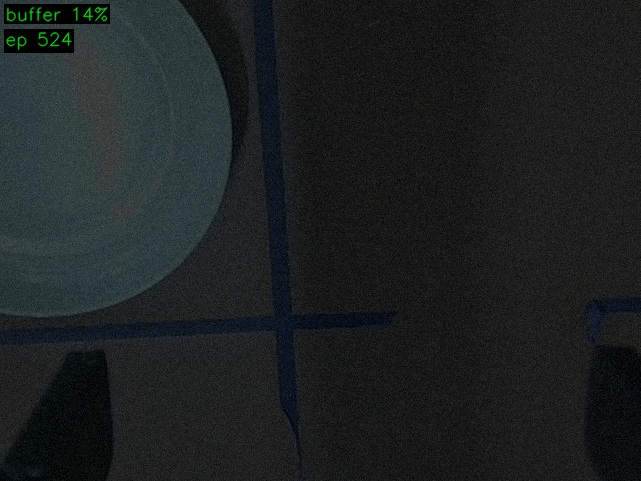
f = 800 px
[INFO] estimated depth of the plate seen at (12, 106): 37.1 centimetres.
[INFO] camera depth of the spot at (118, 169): 38.7 centimetres.
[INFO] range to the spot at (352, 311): 43.9 centimetres.
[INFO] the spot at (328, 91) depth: 37.9 centimetres.
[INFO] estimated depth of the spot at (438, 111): 38.6 centimetres.
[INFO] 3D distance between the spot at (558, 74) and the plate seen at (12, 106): 26.1 centimetres.
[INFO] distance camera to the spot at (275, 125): 38.6 centimetres.
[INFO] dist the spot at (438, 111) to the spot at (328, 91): 5.5 centimetres.
